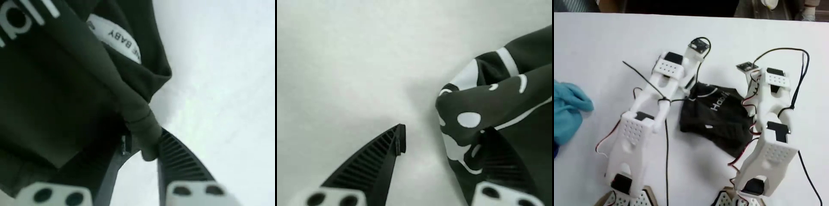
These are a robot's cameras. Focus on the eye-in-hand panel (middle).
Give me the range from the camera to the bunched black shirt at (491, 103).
106 millimeters, roughly.
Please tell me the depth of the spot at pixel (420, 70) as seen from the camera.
I'd estimate 132 millimeters.
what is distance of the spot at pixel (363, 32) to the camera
The camera is 132 millimeters from the spot at pixel (363, 32).
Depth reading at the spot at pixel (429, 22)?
Roughly 128 millimeters.
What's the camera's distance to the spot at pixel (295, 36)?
133 millimeters or so.
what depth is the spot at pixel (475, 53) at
Somewhere near 130 millimeters.
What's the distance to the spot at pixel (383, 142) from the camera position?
111 millimeters from the camera.
